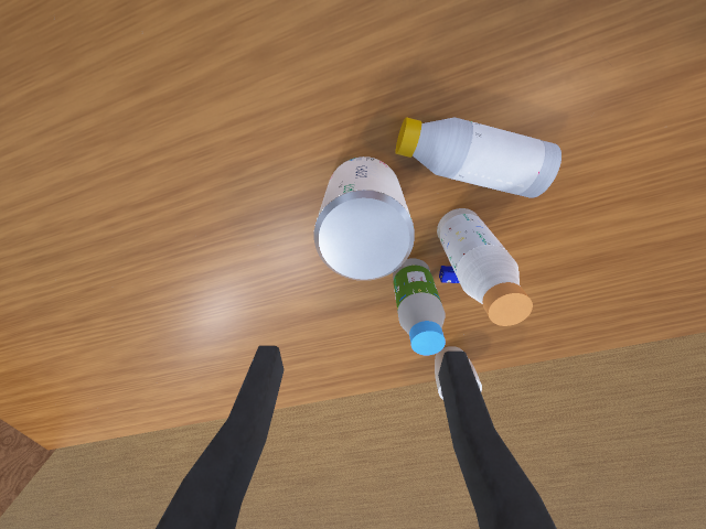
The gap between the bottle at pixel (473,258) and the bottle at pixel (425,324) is 3 cm.
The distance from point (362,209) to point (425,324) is 12 cm.
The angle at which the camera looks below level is 59 deg.
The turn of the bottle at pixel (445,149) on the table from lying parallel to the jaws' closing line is 13 deg.
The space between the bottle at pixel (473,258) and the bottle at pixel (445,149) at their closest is 3 cm.
